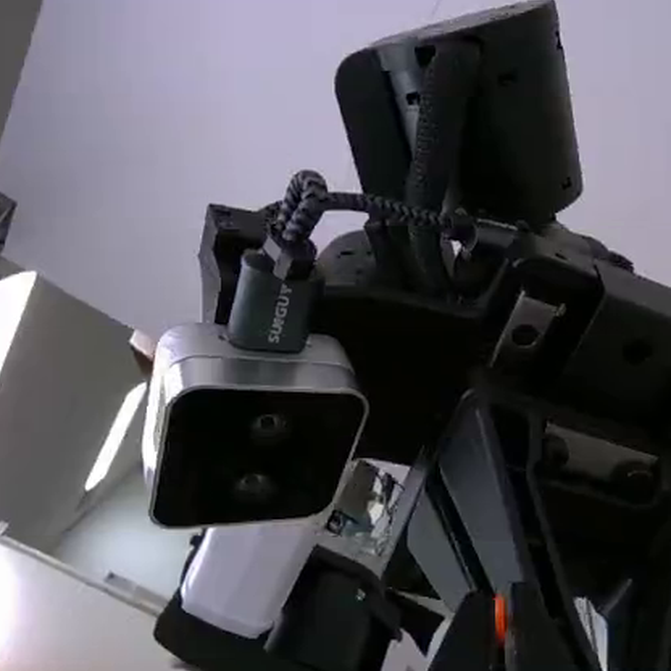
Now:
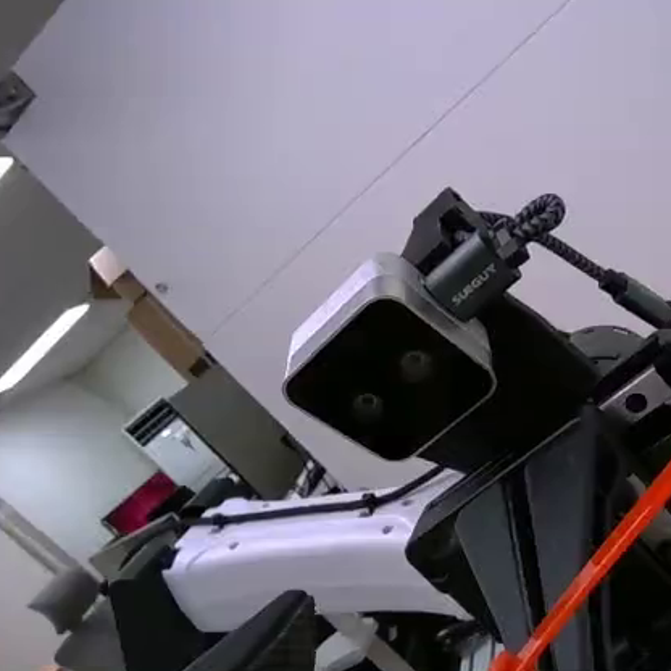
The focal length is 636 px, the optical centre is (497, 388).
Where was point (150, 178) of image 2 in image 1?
[138, 246]
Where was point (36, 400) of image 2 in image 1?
[123, 487]
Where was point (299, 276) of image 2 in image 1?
hidden
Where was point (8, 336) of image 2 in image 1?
[84, 433]
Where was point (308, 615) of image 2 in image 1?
on the gripper
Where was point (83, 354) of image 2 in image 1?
hidden
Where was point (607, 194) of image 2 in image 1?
hidden
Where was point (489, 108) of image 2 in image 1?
hidden
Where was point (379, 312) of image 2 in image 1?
moved
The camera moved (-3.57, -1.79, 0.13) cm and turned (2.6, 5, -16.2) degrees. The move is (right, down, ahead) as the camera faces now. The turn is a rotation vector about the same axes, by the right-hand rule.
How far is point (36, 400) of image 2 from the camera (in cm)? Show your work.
In image 1: (123, 487)
Lens distortion: too large to triangulate
Depth ≈ 456.3 cm
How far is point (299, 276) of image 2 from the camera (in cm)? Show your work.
In image 1: hidden, so can't triangulate
Depth ≈ 81.5 cm
